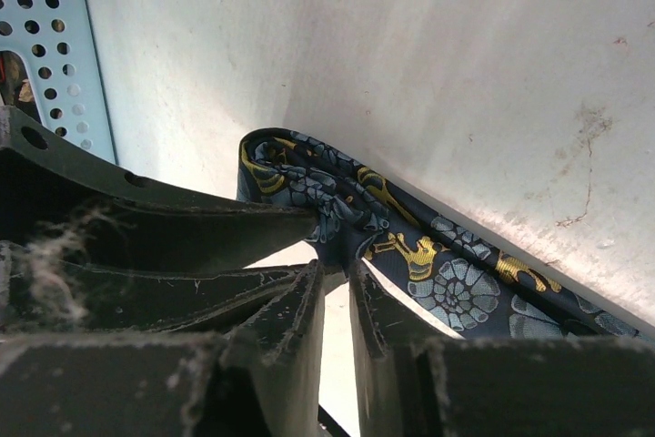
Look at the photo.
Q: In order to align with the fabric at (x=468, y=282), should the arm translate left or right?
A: right
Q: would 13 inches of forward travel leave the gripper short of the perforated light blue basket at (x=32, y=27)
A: nope
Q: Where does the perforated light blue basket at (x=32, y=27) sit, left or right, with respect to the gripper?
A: left
